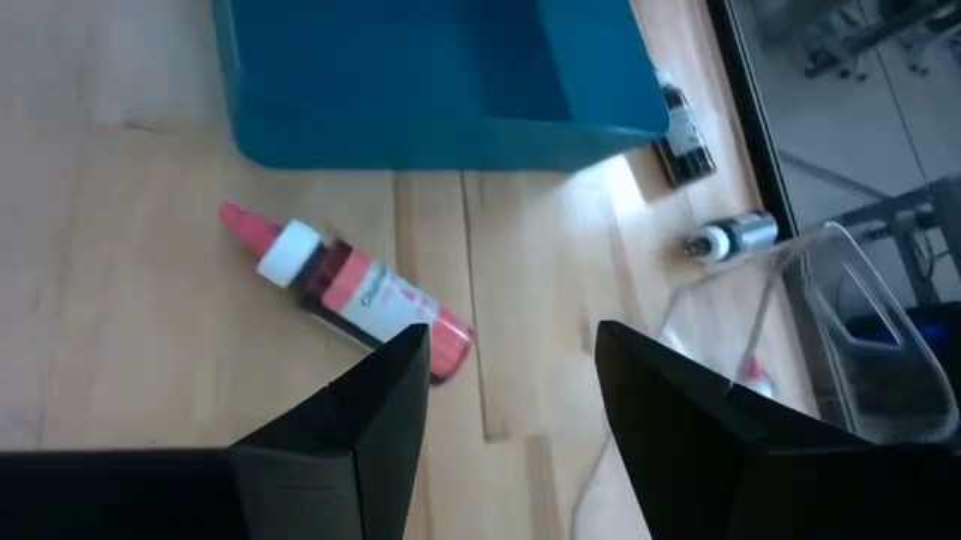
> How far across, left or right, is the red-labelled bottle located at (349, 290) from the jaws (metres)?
0.063 metres left.
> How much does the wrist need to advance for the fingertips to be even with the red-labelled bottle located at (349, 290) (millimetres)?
Approximately 87 millimetres.
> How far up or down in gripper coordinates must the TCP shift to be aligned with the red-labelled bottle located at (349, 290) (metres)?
0.023 metres down.
